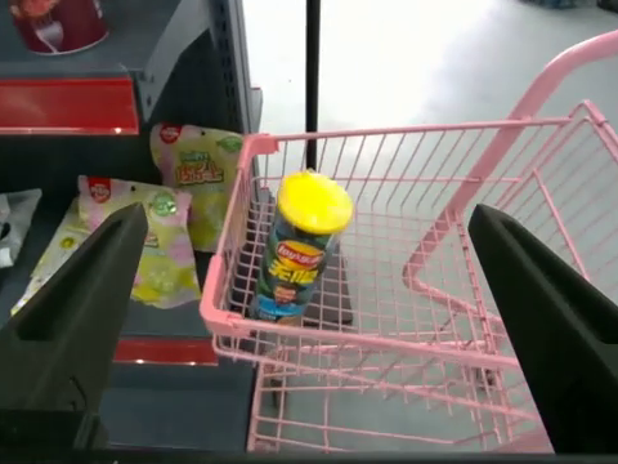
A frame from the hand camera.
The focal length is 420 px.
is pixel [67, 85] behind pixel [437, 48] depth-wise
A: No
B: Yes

A

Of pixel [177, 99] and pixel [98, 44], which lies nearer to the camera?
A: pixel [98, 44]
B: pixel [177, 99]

A

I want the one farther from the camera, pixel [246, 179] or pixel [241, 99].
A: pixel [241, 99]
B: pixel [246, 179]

A

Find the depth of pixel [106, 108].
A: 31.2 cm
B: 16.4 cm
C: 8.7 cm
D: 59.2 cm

A

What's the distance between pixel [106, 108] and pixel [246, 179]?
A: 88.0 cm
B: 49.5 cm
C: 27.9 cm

C

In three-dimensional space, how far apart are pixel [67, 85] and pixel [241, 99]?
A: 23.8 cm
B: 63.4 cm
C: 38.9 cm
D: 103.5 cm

C

